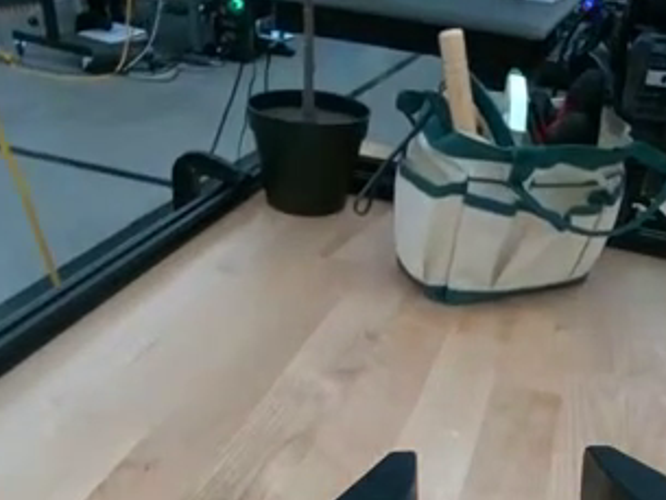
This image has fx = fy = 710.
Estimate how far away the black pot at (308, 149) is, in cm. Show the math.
Physical span: about 9.3 cm
Opposite edges: (258, 152), (357, 152)
Apparent span = 357 - 258 = 99 px
Depth = focal length * physical span / apparent span = 710 * 9.3 / 99 = 66.7 cm
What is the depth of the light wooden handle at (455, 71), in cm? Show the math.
Physical span: about 6.9 cm
Opposite edges: (449, 29), (464, 133)
Apparent span = sqrt((464 - 449)^2 + (133 - 29)^2) = 105 px
Depth = focal length * physical span / apparent span = 710 * 6.9 / 105 = 46.7 cm
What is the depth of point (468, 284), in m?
0.57
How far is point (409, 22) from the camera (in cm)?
100.5
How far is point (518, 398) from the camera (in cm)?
48.9
